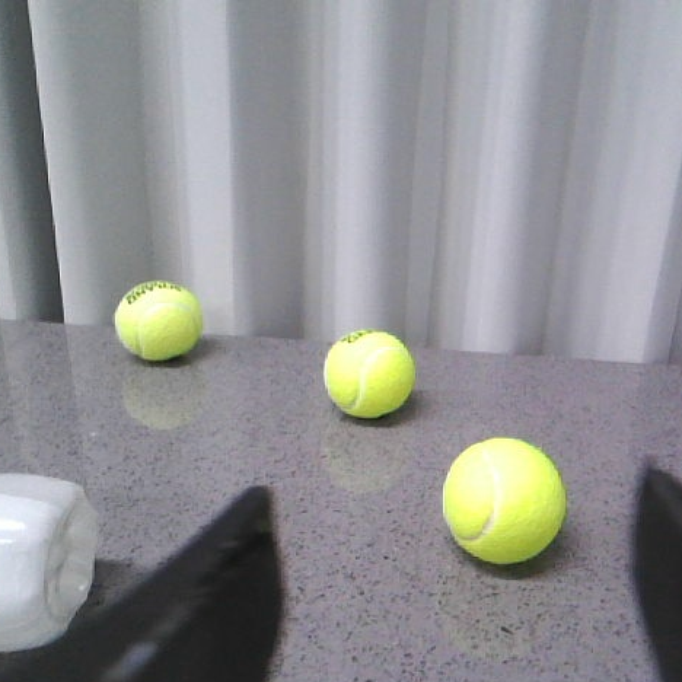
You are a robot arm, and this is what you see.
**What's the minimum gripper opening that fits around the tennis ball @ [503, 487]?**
6.5 cm

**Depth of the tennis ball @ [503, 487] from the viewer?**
37.3 cm

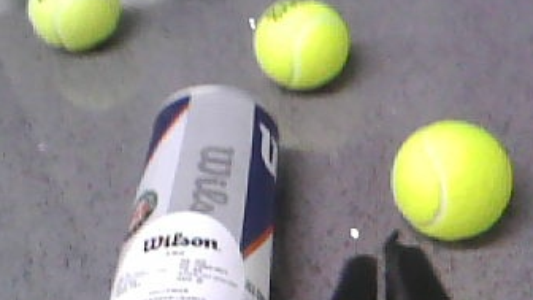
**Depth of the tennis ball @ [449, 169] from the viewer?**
41.5 cm

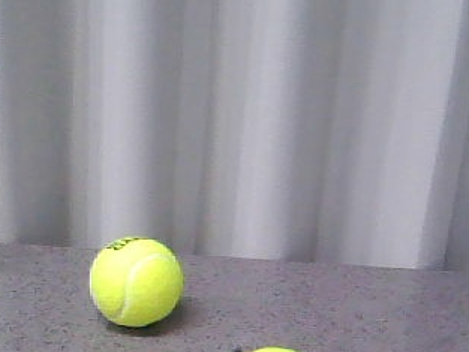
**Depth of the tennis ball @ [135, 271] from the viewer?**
51.6 cm

